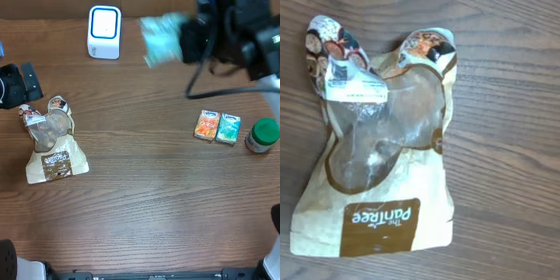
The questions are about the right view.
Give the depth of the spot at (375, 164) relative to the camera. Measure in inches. 12.3 inches
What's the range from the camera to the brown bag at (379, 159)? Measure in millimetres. 312 millimetres
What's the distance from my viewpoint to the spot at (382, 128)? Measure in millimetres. 309 millimetres
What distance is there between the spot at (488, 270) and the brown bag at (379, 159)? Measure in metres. 0.177 metres
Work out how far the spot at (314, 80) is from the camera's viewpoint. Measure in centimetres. 30.2 centimetres
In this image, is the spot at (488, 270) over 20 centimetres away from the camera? yes
